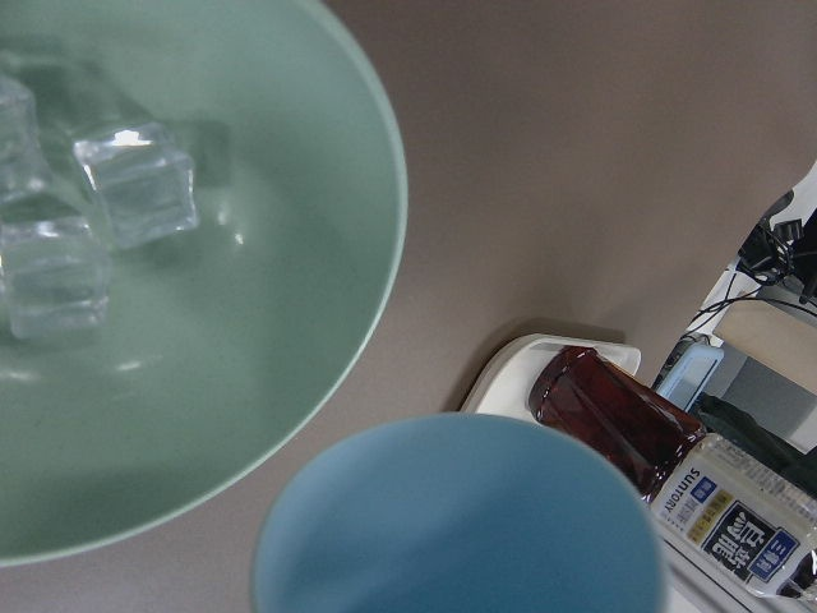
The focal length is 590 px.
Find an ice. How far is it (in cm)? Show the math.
Position in the image: (137, 171)
Opposite edges: (122, 126), (158, 238)
Apparent size = √((158 - 122)² + (238 - 126)²) = 118 px
Real size ≈ 3.3 cm
Distance = focal length · real size / apparent size = 590 · 3.3 / 118 = 16.5 cm
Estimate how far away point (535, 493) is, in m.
0.166
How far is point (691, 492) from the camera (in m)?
0.333
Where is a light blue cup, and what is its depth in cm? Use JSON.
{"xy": [441, 514], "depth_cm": 16.7}
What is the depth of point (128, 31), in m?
0.140
